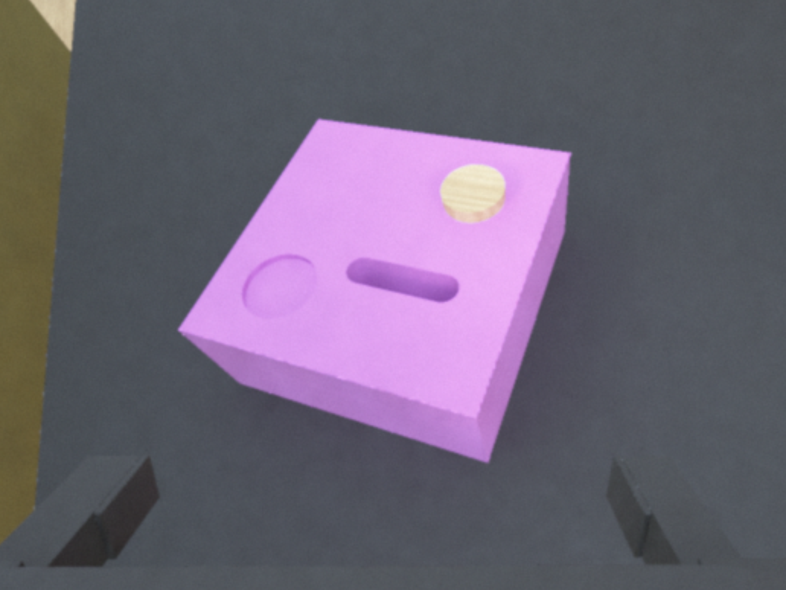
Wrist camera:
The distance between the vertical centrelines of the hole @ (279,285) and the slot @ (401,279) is 67 mm.
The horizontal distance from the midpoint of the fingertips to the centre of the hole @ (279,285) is 159 mm.
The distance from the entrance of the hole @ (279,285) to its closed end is 4 mm.
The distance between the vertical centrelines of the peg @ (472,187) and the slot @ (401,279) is 64 mm.
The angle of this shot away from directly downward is 37 degrees.
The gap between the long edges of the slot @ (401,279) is 17 mm.
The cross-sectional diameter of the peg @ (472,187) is 35 mm.
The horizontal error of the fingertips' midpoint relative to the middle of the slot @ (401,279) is 130 mm.
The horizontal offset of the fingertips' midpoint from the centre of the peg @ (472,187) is 180 mm.
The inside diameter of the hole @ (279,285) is 42 mm.
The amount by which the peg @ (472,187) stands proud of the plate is 8 mm.
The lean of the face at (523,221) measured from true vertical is 90 degrees.
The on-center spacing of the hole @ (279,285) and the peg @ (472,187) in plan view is 117 mm.
